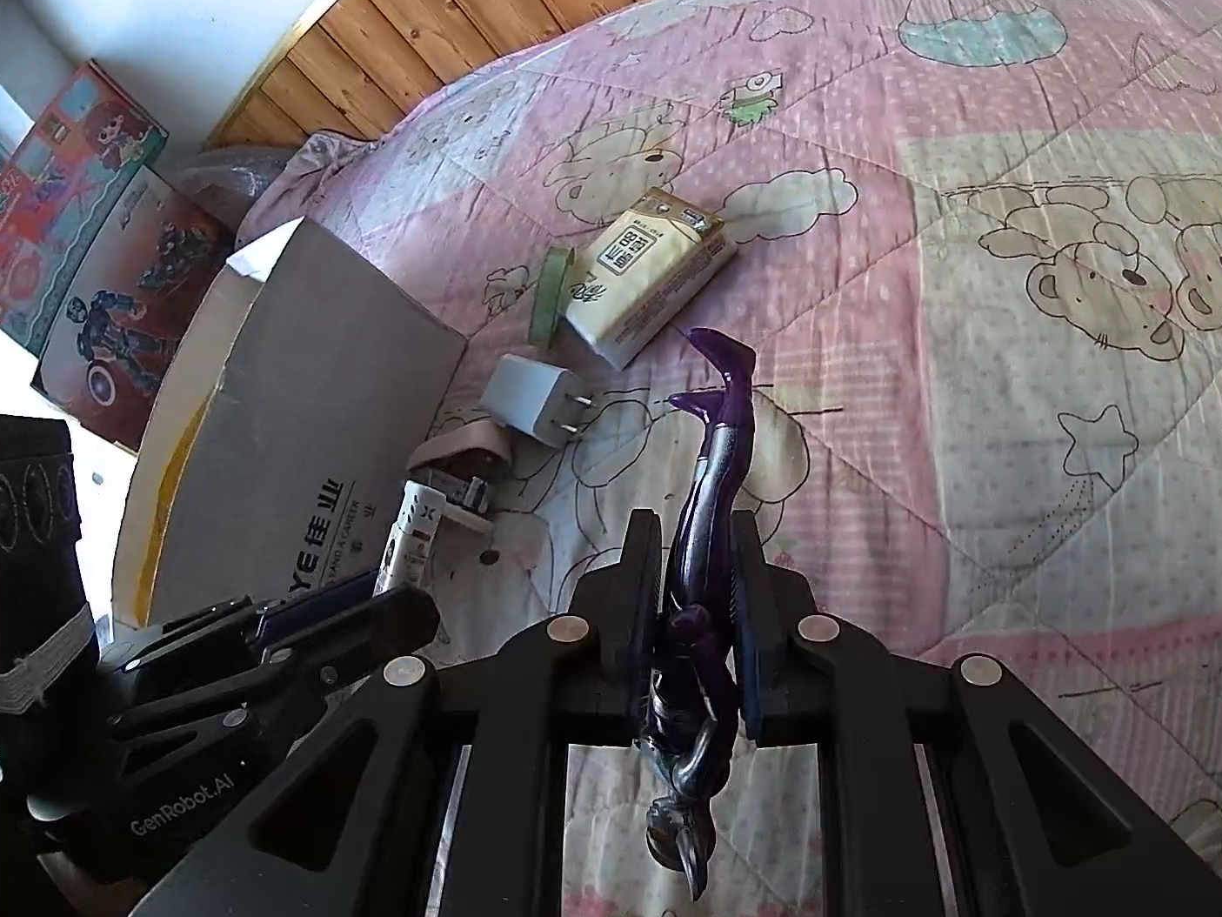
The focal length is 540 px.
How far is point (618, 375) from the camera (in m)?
0.225
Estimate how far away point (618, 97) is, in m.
0.349
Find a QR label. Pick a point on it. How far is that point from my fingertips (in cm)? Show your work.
Where the fingertips would meet: pixel (693, 534), depth ≈ 12.9 cm
QR label: pixel (634, 238), depth ≈ 22.3 cm
Forward = object depth - fingertip depth = 22.3 - 12.9 = 9.4 cm
Right of the fingertips ≈ -2.5 cm
Down from the fingertips ≈ -10.0 cm
Distance = sqrt(forward^2 + right^2 + down^2) = sqrt(9.4^2 + (-2.5)^2 + (-10.0)^2) = 14.0 cm
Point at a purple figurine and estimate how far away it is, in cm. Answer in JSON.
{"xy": [691, 713], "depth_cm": 9.1}
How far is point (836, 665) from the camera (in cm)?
7.0
